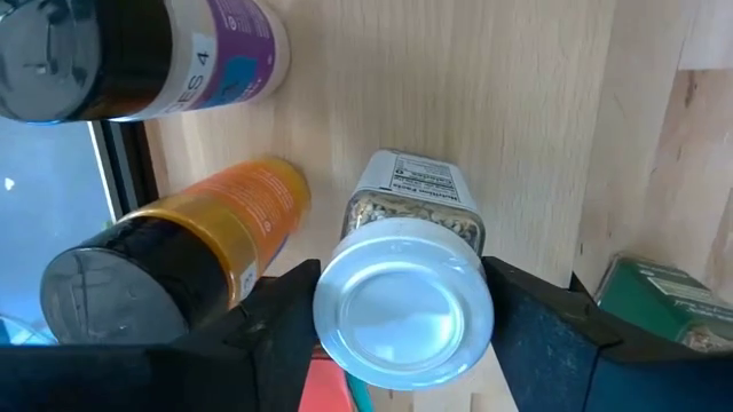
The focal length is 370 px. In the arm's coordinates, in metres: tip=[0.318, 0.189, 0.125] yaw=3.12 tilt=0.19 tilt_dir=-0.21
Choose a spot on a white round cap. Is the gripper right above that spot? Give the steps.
White round cap: pixel (403, 308)
Spot straight below the gripper: (403, 273)
Offset right in the image ~ 0.003 m
Offset up in the image ~ 0.004 m
Image right, in the arm's axes = (cos(yaw), sin(yaw)) = (cos(3.12), sin(3.12)) = (-1.000, 0.022)
Image up, in the arm's axes = (-sin(yaw), cos(yaw)) = (-0.022, -1.000)
Move = offset right * image right + offset up * image up = 0.003 * (-1.000, 0.022) + 0.004 * (-0.022, -1.000) = (-0.003, -0.004) m
New position = tip + move = (0.318, 0.189) + (-0.003, -0.004) = (0.315, 0.185) m
Distance to move = sqrt((-0.003)**2 + (-0.004)**2) = 0.005 m
Lined up (within 0.02 m)? 0.005 < 0.02, so yes
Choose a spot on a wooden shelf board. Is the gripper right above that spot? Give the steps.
Wooden shelf board: pixel (538, 115)
Spot straight below the gripper: (403, 273)
Offset right in the image ~ 0.053 m
Offset up in the image ~ 0.040 m
Image right, in the arm's axes = (cos(yaw), sin(yaw)) = (cos(3.12), sin(3.12)) = (-1.000, 0.022)
Image up, in the arm's axes = (-sin(yaw), cos(yaw)) = (-0.022, -1.000)
Move = offset right * image right + offset up * image up = 0.053 * (-1.000, 0.022) + 0.040 * (-0.022, -1.000) = (-0.054, -0.039) m
New position = tip + move = (0.318, 0.189) + (-0.054, -0.039) = (0.264, 0.150) m
Distance to move = sqrt((-0.054)**2 + (-0.039)**2) = 0.067 m
Lined up (within 0.02 m)? 0.067 >= 0.02, so no
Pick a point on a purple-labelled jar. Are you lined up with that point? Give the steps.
Purple-labelled jar: pixel (149, 52)
Spot straight below the gripper: (403, 273)
Offset right in the image ~ -0.060 m
Offset up in the image ~ 0.060 m
Image right, in the arm's axes = (cos(yaw), sin(yaw)) = (cos(3.12), sin(3.12)) = (-1.000, 0.022)
Image up, in the arm's axes = (-sin(yaw), cos(yaw)) = (-0.022, -1.000)
Move = offset right * image right + offset up * image up = -0.060 * (-1.000, 0.022) + 0.060 * (-0.022, -1.000) = (0.059, -0.061) m
New position = tip + move = (0.318, 0.189) + (0.059, -0.061) = (0.377, 0.128) m
Distance to move = sqrt(0.059**2 + (-0.061)**2) = 0.085 m
Lined up (within 0.02 m)? 0.085 >= 0.02, so no
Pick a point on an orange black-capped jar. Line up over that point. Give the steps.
Orange black-capped jar: pixel (172, 258)
Spot straight below the gripper: (403, 273)
Offset right in the image ~ -0.061 m
Offset up in the image ~ 0.008 m
Image right, in the arm's axes = (cos(yaw), sin(yaw)) = (cos(3.12), sin(3.12)) = (-1.000, 0.022)
Image up, in the arm's axes = (-sin(yaw), cos(yaw)) = (-0.022, -1.000)
Move = offset right * image right + offset up * image up = -0.061 * (-1.000, 0.022) + 0.008 * (-0.022, -1.000) = (0.061, -0.009) m
New position = tip + move = (0.318, 0.189) + (0.061, -0.009) = (0.379, 0.180) m
Distance to move = sqrt(0.061**2 + (-0.009)**2) = 0.062 m
Lined up to begin with (within 0.02 m)? 0.062 >= 0.02, so no
